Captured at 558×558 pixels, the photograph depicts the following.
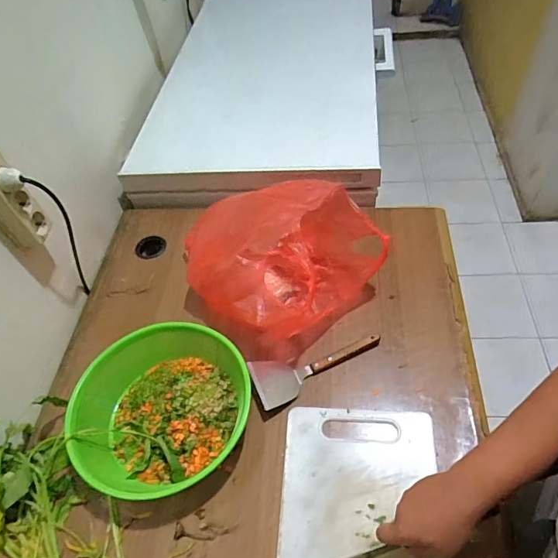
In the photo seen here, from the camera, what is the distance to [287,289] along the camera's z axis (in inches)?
32.82

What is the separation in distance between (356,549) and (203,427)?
284 mm

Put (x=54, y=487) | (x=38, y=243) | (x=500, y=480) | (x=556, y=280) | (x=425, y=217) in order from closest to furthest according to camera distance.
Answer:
(x=500, y=480)
(x=54, y=487)
(x=38, y=243)
(x=425, y=217)
(x=556, y=280)

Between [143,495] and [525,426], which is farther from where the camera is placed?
[143,495]

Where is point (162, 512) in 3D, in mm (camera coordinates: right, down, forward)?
(-171, 345, 631)

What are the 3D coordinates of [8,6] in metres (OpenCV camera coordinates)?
(-0.516, -0.520, 0.885)

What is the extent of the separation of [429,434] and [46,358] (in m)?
0.70

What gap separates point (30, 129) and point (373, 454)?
0.93 meters

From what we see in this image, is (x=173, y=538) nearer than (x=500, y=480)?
No

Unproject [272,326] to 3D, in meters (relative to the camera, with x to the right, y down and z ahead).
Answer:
(-0.010, 0.076, 0.681)

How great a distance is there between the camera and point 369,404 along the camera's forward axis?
2.267 ft

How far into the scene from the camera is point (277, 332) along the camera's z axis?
0.70 meters

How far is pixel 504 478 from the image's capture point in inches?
17.57

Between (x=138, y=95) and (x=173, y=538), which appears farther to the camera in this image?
(x=138, y=95)

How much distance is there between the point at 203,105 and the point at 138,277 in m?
1.02

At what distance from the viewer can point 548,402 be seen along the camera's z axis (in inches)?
17.48

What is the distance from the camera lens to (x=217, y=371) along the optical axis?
2.401ft

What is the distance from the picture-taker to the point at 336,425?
0.67 meters

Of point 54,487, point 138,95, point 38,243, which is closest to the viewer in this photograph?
point 54,487

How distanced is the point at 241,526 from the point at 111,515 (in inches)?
7.45

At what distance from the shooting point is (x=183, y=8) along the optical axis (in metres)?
1.35

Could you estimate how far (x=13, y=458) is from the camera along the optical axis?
2.111ft

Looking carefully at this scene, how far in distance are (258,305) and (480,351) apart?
1.16 m
